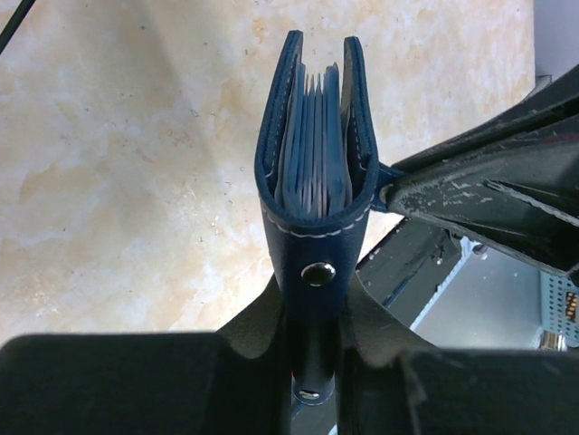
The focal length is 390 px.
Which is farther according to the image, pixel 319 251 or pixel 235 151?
pixel 235 151

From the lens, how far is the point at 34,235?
0.19 m

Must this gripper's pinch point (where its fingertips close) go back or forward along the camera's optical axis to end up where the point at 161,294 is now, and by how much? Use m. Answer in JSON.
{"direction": "forward", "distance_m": 0.085}

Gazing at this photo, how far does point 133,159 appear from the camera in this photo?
212 millimetres

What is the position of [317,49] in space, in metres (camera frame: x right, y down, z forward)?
(0.021, -0.123, 0.286)

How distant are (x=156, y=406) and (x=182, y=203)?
21.0cm

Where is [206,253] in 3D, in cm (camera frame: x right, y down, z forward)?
(-5.2, 2.2, 25.0)

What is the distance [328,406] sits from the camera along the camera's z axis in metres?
0.35

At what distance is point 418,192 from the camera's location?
13.9cm

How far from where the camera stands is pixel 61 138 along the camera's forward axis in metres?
0.19

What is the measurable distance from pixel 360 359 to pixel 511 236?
0.396 ft

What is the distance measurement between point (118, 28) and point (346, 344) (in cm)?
19.5

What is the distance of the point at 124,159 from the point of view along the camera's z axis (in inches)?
8.22

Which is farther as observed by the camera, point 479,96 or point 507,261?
point 507,261

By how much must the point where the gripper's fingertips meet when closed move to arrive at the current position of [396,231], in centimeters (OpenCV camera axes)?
(9.8, -0.5, 24.2)

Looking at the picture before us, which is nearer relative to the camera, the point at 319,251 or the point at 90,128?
the point at 319,251

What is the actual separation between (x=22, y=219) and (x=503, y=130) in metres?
0.20

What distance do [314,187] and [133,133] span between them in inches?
6.42

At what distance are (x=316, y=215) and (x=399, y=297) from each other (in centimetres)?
35.8

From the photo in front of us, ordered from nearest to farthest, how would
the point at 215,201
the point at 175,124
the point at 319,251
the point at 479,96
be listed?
the point at 319,251 → the point at 175,124 → the point at 215,201 → the point at 479,96

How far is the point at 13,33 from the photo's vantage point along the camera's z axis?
0.564ft

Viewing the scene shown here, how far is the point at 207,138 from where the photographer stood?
0.782 feet

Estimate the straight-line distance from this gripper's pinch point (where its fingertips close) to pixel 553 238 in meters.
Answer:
0.10

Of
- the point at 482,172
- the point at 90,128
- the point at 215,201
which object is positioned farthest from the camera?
the point at 215,201

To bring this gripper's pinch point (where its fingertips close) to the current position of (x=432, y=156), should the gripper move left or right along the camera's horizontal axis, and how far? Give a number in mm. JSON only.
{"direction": "right", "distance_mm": 42}

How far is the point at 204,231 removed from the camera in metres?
0.25

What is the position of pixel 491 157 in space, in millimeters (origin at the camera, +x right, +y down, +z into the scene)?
(69, -20, 128)
